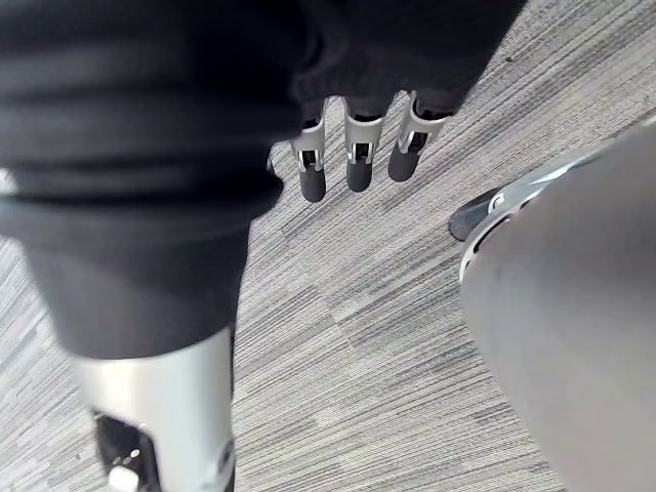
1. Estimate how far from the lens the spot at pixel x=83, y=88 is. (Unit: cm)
~4.1 centimeters
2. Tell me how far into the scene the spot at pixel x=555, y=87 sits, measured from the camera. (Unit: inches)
~15.8 inches
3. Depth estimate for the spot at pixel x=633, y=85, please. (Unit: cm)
~36.9 centimeters
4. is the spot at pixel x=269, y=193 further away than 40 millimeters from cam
yep
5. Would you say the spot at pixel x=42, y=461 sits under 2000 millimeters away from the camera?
yep
